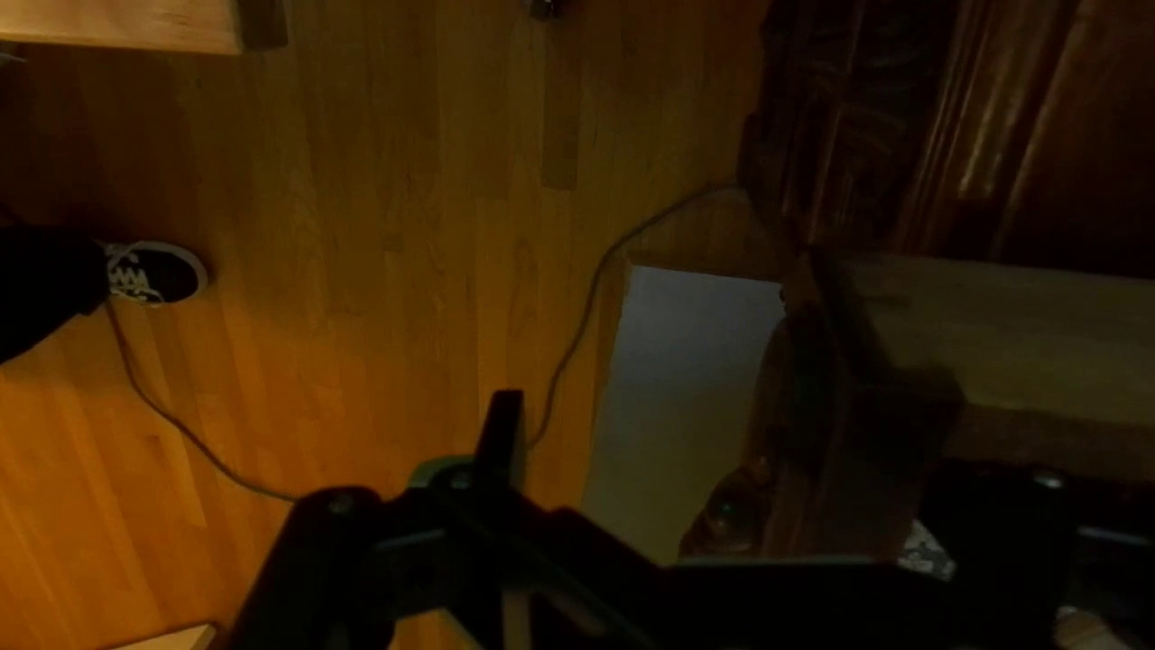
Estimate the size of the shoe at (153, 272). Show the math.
Real span ~ 18.0 cm
Endpoints: (108, 276), (205, 268)
Apparent span = sqrt((205 - 108)**2 + (276 - 268)**2) = 97 px
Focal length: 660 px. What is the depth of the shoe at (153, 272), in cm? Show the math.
Distance from the camera = focal length * real span / apparent span = 660 * 18.0 / 97 = 122.5 cm
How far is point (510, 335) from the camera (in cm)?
121.7
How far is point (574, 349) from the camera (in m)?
1.21
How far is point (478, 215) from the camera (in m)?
1.11
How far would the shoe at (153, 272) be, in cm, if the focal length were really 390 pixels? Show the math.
Distance from the camera = focal length * real span / apparent span = 390 * 18.0 / 97 = 72.4 cm
